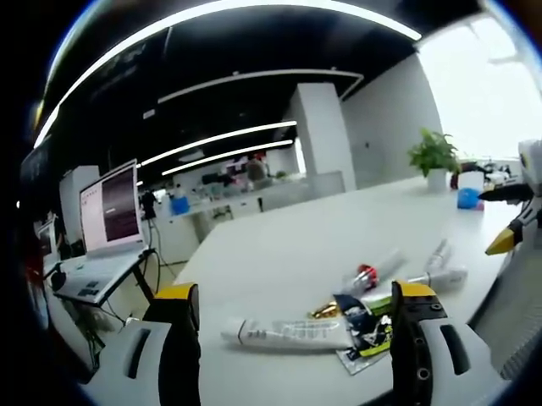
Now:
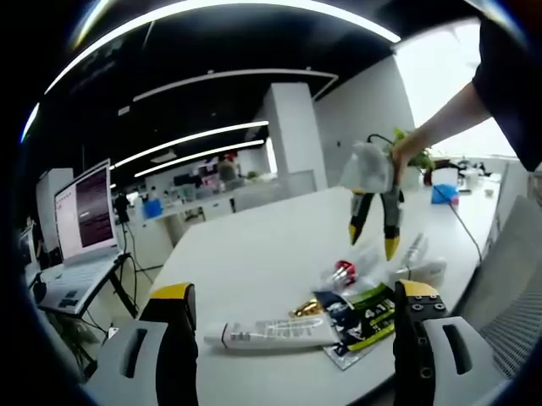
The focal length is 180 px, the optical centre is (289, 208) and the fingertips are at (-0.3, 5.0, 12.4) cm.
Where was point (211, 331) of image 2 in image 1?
[229, 327]
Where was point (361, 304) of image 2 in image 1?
[379, 309]
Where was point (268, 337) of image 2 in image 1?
[284, 336]
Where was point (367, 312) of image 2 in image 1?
[383, 318]
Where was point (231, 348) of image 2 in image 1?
[247, 345]
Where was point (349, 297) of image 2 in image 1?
[368, 302]
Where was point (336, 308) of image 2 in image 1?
[354, 312]
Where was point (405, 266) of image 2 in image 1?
[426, 273]
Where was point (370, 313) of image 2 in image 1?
[386, 319]
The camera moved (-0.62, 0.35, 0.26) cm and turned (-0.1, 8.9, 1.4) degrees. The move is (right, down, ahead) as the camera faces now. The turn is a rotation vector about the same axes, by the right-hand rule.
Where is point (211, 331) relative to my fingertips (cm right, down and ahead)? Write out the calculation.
Same point in image 1: (229, 327)
Lens distortion: too large to triangulate
Depth by eye ≈ 19.6 cm
Right of the camera ≈ -11.3 cm
Down from the camera ≈ 17.8 cm
From the fingertips = (right, down, depth) - fingertips = (-11.3, 17.8, 19.6) - (-0.3, 5.0, 12.4) = (-11.0, 12.8, 7.2) cm
Between the fingers? no
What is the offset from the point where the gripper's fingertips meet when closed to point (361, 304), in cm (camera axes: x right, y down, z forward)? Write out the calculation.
Same point in image 1: (379, 309)
Lens distortion: too large to triangulate
Depth by eye ≈ 23.5 cm
Right of the camera ≈ 11.1 cm
Down from the camera ≈ 14.8 cm
From the fingertips = (right, down, depth) - fingertips = (11.1, 14.8, 23.5) - (-0.3, 5.0, 12.4) = (11.4, 9.8, 11.1) cm
Between the fingers? no
